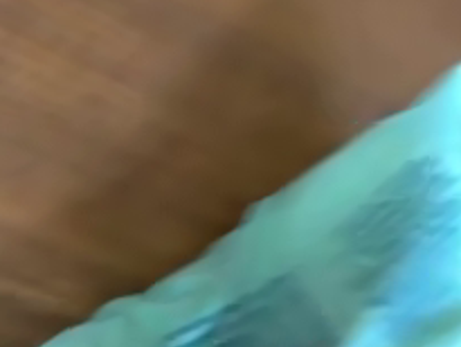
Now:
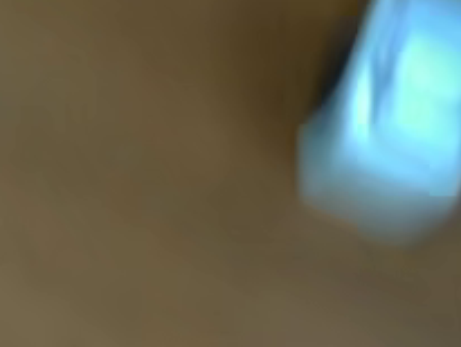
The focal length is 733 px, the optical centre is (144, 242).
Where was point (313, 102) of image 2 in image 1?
out of view
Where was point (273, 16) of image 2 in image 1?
out of view
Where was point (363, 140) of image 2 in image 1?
out of view
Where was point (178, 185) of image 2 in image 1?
out of view
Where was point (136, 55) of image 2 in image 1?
out of view
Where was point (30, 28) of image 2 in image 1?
out of view
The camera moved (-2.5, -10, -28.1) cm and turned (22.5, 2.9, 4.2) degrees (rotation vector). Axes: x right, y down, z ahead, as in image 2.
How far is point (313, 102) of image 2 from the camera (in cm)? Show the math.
In image 1: out of view, so can't triangulate
Depth by eye ≈ 50.0 cm
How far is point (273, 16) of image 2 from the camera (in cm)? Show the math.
In image 1: out of view, so can't triangulate
Depth by eye ≈ 50.5 cm
